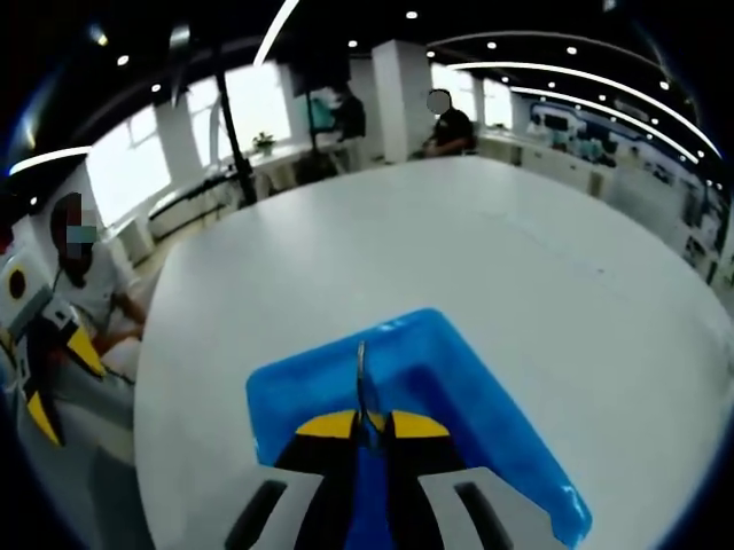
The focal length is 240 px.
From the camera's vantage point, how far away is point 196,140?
2.486 m

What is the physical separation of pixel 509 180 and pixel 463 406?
26.91 inches

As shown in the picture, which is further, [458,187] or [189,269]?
[458,187]

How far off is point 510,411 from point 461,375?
4.0 cm

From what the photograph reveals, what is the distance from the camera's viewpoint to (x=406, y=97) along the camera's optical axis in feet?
9.050

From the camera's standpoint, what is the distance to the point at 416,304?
232 mm

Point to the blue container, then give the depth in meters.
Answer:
(459, 391), 0.135 meters

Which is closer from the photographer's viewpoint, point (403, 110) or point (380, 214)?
point (380, 214)

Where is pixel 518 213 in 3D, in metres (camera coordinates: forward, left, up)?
(0.383, -0.282, 0.151)

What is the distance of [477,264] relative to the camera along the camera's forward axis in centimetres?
27.3

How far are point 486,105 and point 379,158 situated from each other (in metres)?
2.944

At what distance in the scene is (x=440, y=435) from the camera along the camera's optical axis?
3.18 inches

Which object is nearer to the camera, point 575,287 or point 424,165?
point 575,287

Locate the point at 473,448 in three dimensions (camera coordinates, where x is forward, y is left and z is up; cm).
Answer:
(12.0, -6.4, -9.7)

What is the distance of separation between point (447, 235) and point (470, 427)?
0.266 m

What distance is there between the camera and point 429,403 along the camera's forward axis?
151mm

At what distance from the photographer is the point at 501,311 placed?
0.212 metres

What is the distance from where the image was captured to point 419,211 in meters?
0.404

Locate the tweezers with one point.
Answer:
(360, 372)
